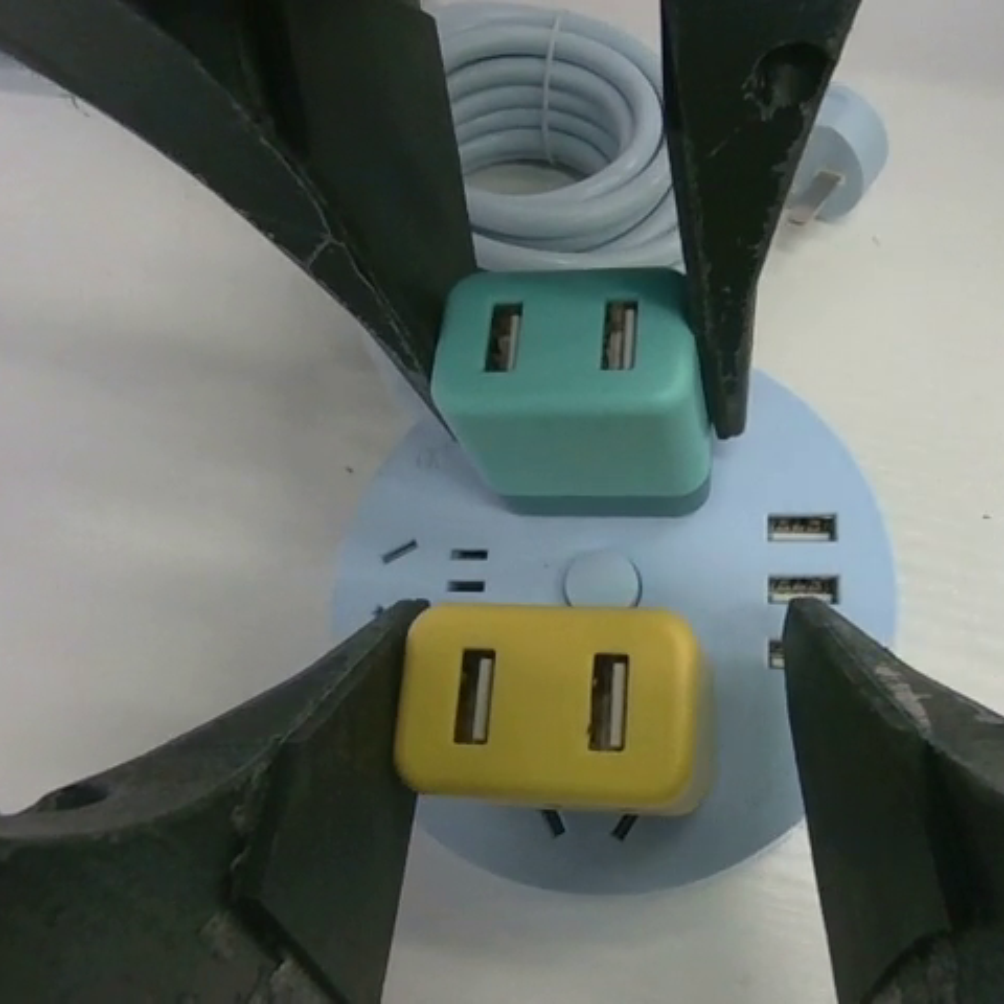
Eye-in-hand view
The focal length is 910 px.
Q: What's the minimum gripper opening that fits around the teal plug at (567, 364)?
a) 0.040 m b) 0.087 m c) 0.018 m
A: a)
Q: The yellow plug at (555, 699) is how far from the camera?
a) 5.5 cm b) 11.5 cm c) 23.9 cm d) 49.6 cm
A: b)
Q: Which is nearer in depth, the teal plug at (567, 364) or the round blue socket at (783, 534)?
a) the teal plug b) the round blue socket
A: a)
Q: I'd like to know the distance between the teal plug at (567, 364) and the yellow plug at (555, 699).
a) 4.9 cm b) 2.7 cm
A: a)
